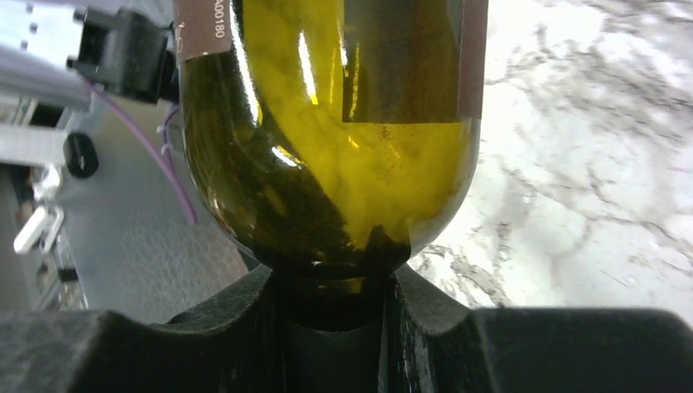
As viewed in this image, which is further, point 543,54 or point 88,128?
point 88,128

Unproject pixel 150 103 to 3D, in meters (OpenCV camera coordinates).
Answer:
(-0.224, -0.107, 0.424)

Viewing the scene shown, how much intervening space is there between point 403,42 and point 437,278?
264 millimetres

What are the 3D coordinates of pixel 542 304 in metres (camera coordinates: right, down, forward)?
(0.143, 0.079, 0.264)

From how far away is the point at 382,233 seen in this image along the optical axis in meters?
0.084

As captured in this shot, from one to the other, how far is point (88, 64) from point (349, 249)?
40.6cm

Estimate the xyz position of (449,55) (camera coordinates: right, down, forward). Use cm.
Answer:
(2.2, -3.0, 7.7)

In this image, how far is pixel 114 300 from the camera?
1.959ft

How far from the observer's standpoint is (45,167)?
0.743 m

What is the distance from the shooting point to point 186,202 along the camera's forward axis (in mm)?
505

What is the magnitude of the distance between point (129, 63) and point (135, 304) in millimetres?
367

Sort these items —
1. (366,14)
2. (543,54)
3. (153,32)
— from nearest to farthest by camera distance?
(366,14) → (543,54) → (153,32)

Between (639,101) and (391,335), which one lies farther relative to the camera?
(639,101)

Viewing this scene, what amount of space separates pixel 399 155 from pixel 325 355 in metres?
0.061

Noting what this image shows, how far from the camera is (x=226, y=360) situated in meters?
0.063

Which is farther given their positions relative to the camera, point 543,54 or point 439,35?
point 543,54

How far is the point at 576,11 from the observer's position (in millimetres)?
263

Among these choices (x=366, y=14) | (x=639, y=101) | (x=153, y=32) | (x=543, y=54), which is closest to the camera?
(x=366, y=14)

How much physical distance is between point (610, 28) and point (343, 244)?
0.281 meters

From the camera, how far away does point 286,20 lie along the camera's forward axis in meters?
0.071

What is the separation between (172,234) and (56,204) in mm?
397

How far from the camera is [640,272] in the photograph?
0.233 metres

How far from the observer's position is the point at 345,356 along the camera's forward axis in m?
0.103
